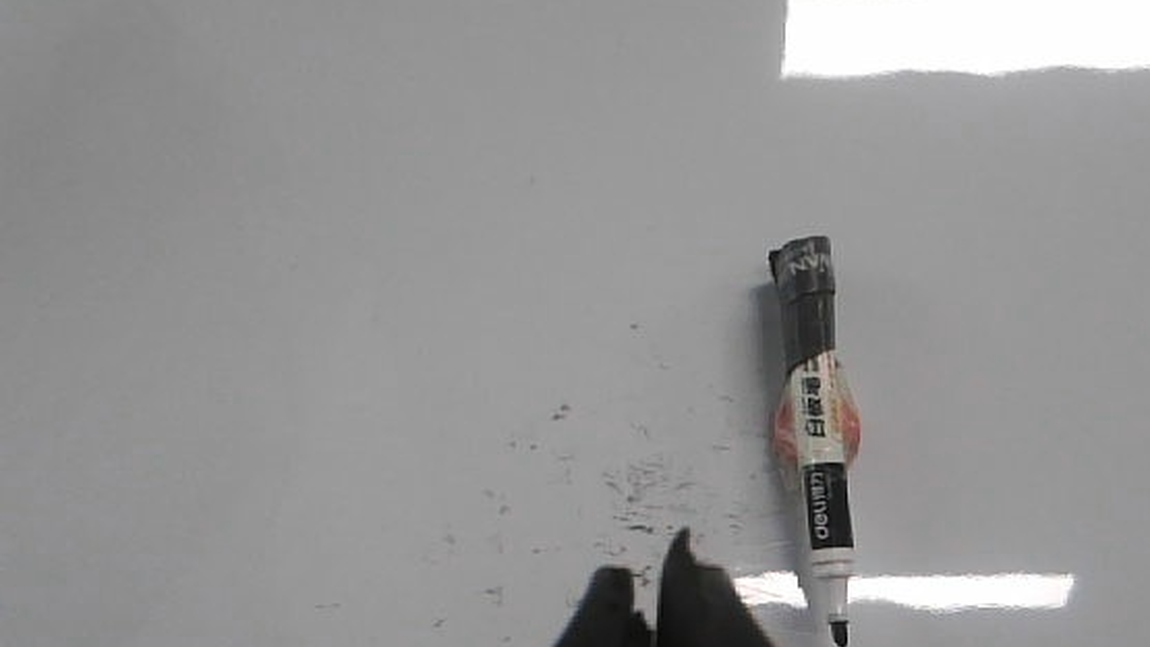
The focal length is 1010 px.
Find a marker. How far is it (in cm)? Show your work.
Location: (817, 424)
Endpoints: (810, 237), (823, 618)
Apparent size = sqrt((823 - 810)^2 + (618 - 237)^2) = 381 px
Actual size: about 12.9 cm
Depth = focal length * actual size / apparent size = 1010 * 12.9 / 381 = 34.2 cm
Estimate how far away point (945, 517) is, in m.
0.35
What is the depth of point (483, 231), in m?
0.38
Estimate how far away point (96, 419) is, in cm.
36.5
